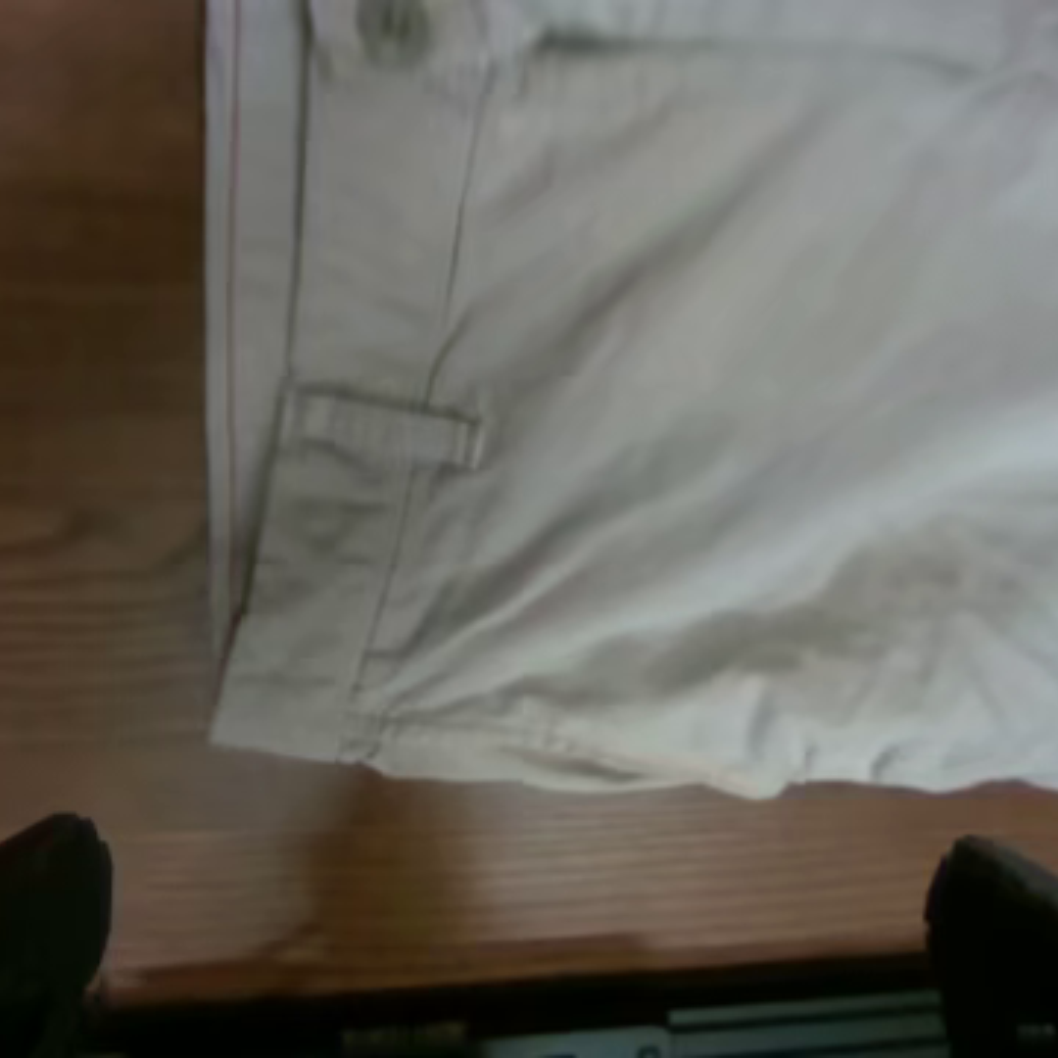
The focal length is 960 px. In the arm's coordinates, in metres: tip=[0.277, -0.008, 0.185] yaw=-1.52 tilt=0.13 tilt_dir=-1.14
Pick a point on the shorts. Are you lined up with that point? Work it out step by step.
Shorts: at (818, 442)
Going straight down, the gripper lands at: (443, 378)
Offset right in the picture ~ 0.115 m
Offset up in the picture ~ -0.022 m
Picture right, in the arm's axes = (cos(yaw), sin(yaw)) = (cos(-1.52), sin(-1.52)) = (0.051, -0.999)
Picture up, in the arm's axes = (-sin(yaw), cos(yaw)) = (0.999, 0.051)
Move = offset right * picture right + offset up * picture up = 0.115 * (0.051, -0.999) + (-0.022) * (0.999, 0.051) = (-0.016, -0.116) m
Goal = tip + move = (0.277, -0.008) + (-0.016, -0.116) = (0.261, -0.124) m
Distance to move = sqrt((-0.016)**2 + (-0.116)**2) = 0.117 m
Lined up (within 0.02 m)? 0.117 >= 0.02, so no
